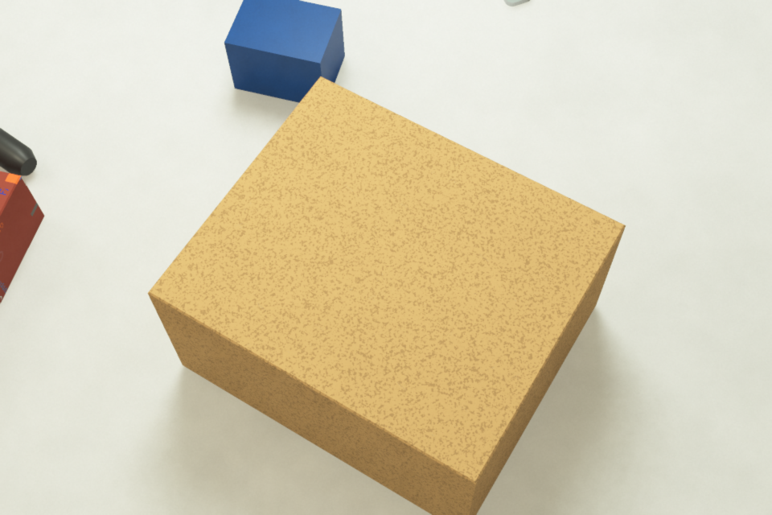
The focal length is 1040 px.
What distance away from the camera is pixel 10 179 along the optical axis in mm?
565

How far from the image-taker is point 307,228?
496mm

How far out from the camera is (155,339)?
56.7cm

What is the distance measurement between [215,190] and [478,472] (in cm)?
25.7

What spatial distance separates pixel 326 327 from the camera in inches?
18.57

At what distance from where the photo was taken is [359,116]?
527 mm

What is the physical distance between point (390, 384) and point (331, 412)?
3.3 cm

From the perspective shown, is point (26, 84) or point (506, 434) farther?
point (26, 84)

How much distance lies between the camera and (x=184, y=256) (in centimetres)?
49.0

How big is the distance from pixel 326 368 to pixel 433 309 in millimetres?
56

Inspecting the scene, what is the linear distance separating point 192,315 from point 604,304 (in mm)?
230

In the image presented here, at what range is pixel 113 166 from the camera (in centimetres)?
62.1

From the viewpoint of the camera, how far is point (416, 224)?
496 millimetres

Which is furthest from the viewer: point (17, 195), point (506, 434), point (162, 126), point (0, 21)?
point (0, 21)

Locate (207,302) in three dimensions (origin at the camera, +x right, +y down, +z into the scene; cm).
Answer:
(-8.2, 2.1, 47.8)

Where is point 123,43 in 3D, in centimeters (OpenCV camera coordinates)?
(-16.8, -13.6, 66.5)

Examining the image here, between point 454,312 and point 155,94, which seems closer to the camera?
point 454,312
